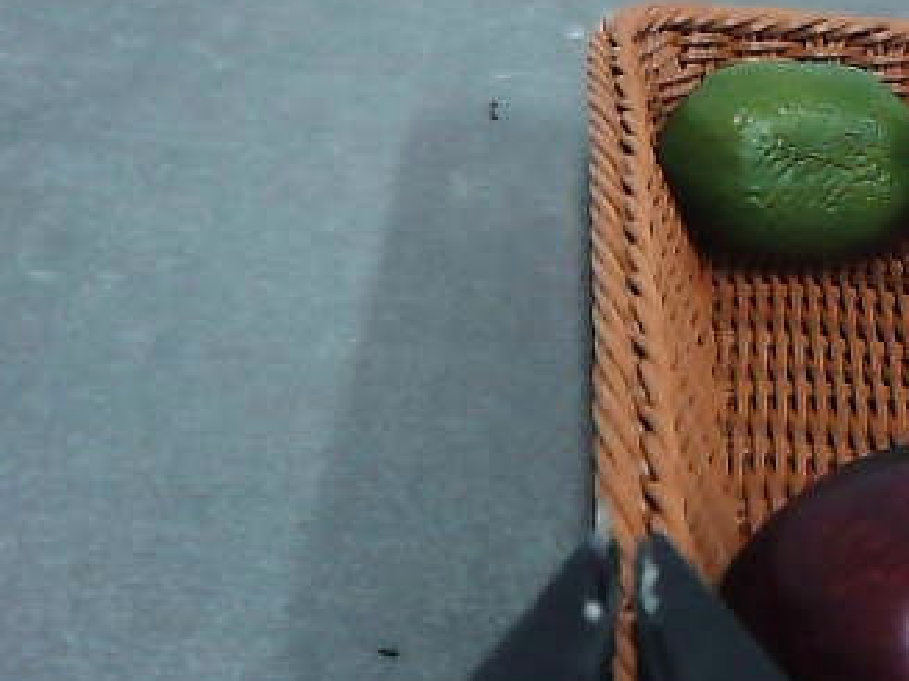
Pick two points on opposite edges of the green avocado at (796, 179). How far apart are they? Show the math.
Physical size ≈ 5.7 cm
Opposite edges: (796, 62), (796, 262)
Size in the image = 262 − 62 = 200 px
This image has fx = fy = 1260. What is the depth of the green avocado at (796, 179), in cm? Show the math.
Depth = focal length × physical size ÷ size in the image = 1260 × 5.7 ÷ 200 = 35.9 cm
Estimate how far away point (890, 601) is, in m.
0.193
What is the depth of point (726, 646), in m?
0.102
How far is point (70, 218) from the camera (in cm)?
37.6
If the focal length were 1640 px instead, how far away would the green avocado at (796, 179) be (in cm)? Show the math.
Depth = focal length × physical size ÷ size in the image = 1640 × 5.7 ÷ 200 = 46.7 cm
